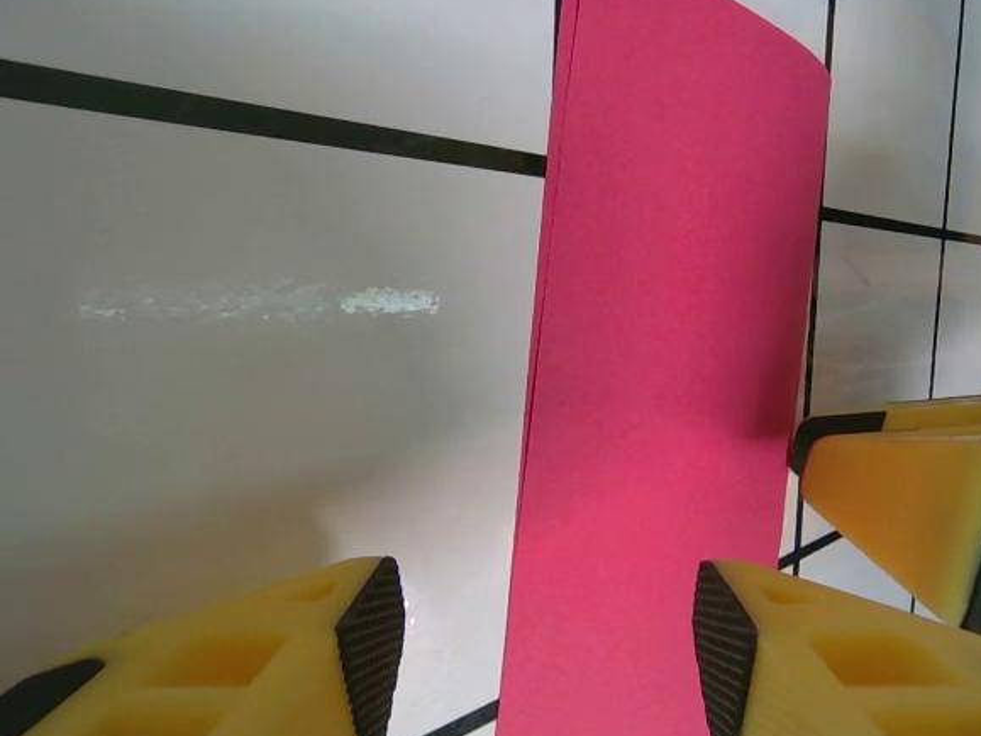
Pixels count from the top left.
**So is the paper at 690,111 left of the fingers, or right of them?**
Right

**After going 200 mm forward, am I still short of the paper at 690,111? Yes or no?**
No

**Report the paper at 690,111's offset above or below the gripper's aim line in the tool frame.**
53 mm up

